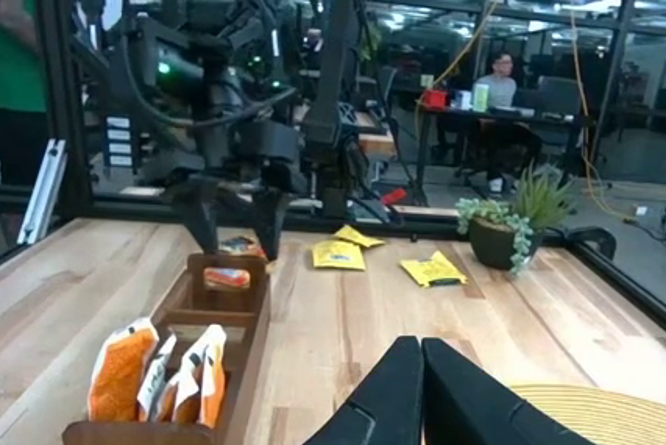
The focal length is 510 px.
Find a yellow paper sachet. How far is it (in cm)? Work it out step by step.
Position in the image: (333, 252)
Edges: (312, 255), (361, 255)
Apparent size = 361 - 312 = 49 px
True size ≈ 6.2 cm
Distance from the camera = focal length × true size / apparent size = 510 × 6.2 / 49 = 64.5 cm
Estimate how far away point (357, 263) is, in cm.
64.3
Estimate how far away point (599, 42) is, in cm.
431.4
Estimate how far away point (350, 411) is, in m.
0.072
